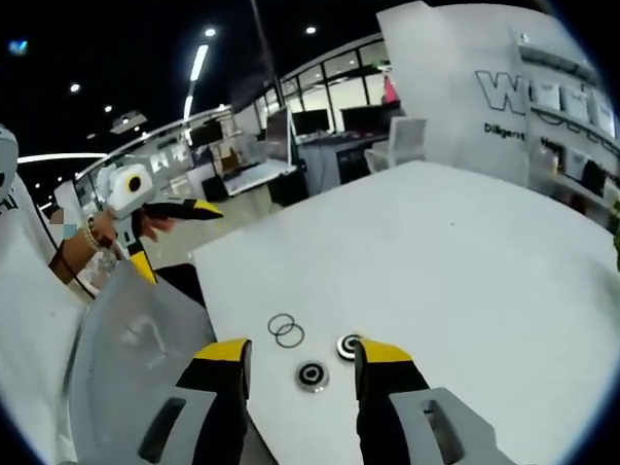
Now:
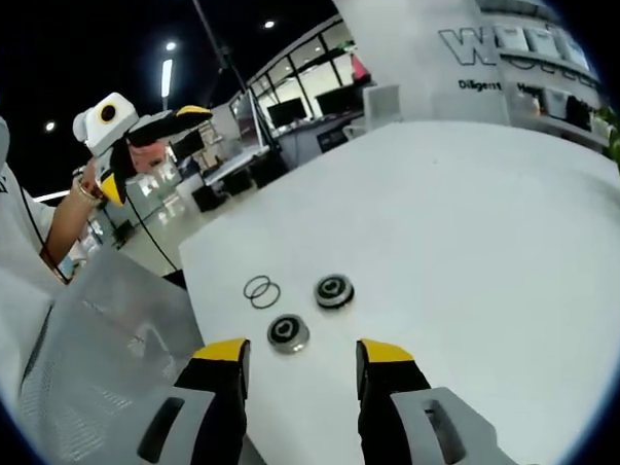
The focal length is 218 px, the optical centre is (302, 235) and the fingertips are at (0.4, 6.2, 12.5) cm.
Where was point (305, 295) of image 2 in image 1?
[328, 345]
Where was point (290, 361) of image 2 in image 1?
[311, 399]
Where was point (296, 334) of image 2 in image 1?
[320, 380]
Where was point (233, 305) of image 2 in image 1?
[257, 337]
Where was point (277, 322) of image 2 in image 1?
[304, 366]
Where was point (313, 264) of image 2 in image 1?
[333, 308]
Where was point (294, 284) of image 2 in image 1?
[317, 330]
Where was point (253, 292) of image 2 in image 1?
[278, 330]
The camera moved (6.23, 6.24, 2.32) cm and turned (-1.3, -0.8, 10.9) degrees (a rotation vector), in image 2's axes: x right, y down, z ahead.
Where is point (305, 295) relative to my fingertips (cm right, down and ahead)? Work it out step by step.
In image 1: (328, 345)
Lens distortion: too large to triangulate
Depth by eye ≈ 25.8 cm
Right of the camera ≈ 0.4 cm
Down from the camera ≈ 7.4 cm
From the fingertips = (right, down, depth) - fingertips = (0.4, 7.4, 25.8) - (0.4, 6.2, 12.5) = (0.0, 1.2, 13.3) cm
Would the fingertips close on that exact spot? no
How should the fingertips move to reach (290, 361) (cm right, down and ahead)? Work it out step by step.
In image 1: (311, 399)
Lens distortion: too large to triangulate
Depth by eye ≈ 18.9 cm
Right of the camera ≈ -1.2 cm
Down from the camera ≈ 12.5 cm
From the fingertips = (right, down, depth) - fingertips = (-1.2, 12.5, 18.9) - (0.4, 6.2, 12.5) = (-1.6, 6.3, 6.4) cm
Would the fingertips close on that exact spot? no
